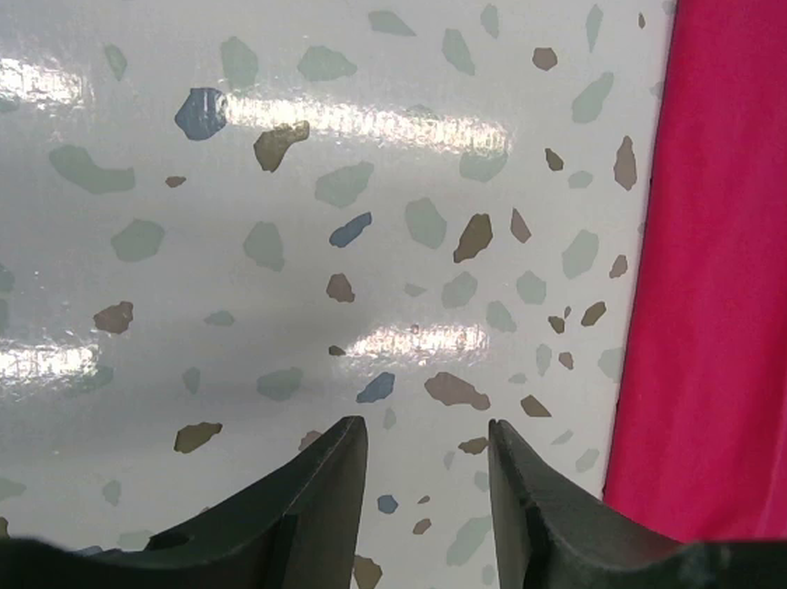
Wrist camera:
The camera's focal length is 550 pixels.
Fingertips to the cloth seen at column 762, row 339, what's the distance? (Unit: centimetres) Round it. Just the number.
Answer:
21
